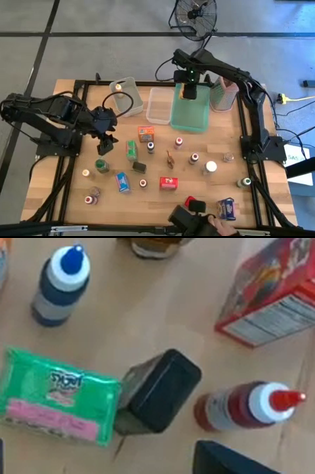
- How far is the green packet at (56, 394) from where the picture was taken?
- About 25.3 cm from the camera.
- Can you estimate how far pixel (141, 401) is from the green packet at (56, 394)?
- About 7.9 cm, straight-line.
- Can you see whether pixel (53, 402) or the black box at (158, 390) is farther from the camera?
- My answer is the black box at (158, 390).
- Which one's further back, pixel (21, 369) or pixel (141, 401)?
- Pixel (141, 401) sits farther back.
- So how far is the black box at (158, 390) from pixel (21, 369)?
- Around 10.6 cm.
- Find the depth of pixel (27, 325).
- 38.1 cm or so.
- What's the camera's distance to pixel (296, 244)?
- The camera is 38.2 cm from pixel (296, 244).
